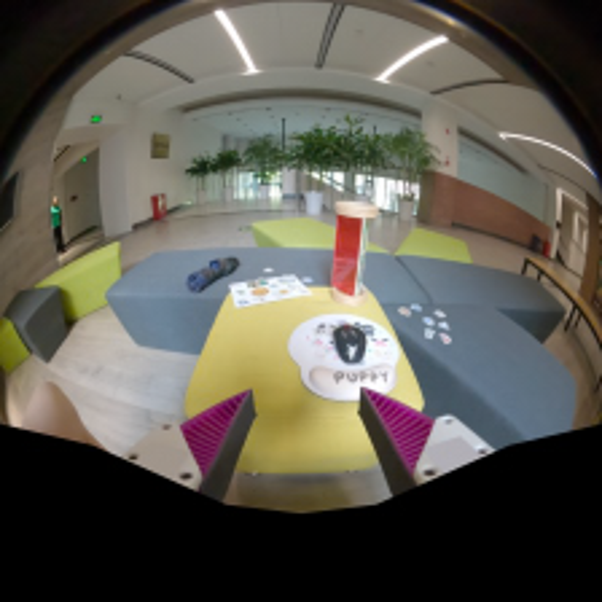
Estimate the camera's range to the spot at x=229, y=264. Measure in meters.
From where the picture was taken, the spot at x=229, y=264 is about 0.856 meters away.
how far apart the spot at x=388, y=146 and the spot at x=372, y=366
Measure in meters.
The spot at x=388, y=146 and the spot at x=372, y=366 sit about 4.337 meters from each other.
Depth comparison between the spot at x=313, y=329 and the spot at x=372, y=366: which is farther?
In this photo, of the spot at x=313, y=329 and the spot at x=372, y=366, the more distant one is the spot at x=313, y=329.
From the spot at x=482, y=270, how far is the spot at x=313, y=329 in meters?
Taking depth into account, the spot at x=482, y=270 and the spot at x=313, y=329 are 1.151 meters apart.
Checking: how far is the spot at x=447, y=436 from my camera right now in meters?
The image puts the spot at x=447, y=436 at a depth of 0.077 meters.
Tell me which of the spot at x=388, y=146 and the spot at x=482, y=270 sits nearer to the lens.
Of the two, the spot at x=388, y=146 and the spot at x=482, y=270, the one nearest the camera is the spot at x=482, y=270.
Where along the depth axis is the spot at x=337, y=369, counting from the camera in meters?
Along the camera's viewing axis, the spot at x=337, y=369 is 0.399 meters out.
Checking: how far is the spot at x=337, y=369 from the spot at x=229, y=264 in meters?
The real-world distance between the spot at x=337, y=369 and the spot at x=229, y=264 is approximately 0.621 meters.
